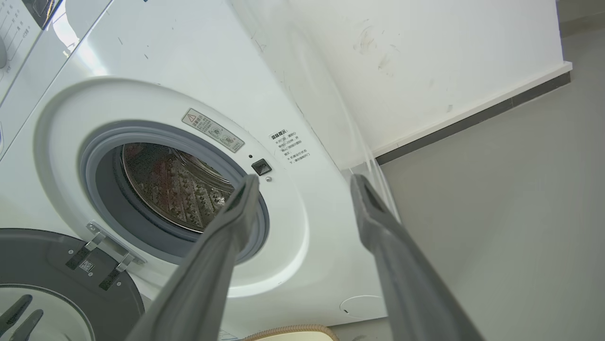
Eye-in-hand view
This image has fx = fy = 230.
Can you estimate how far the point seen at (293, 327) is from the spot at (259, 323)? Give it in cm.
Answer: 15.8 centimeters
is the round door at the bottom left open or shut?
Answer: wide open
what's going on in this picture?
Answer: a gripper with two grey fingers is in front of a white front-loading washing machine, next to a white wall and a grey floor.
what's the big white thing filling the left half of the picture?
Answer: it's a front-loading washing machine.
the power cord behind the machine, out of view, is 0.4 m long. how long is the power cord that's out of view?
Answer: the power cord is 0.4 m long.
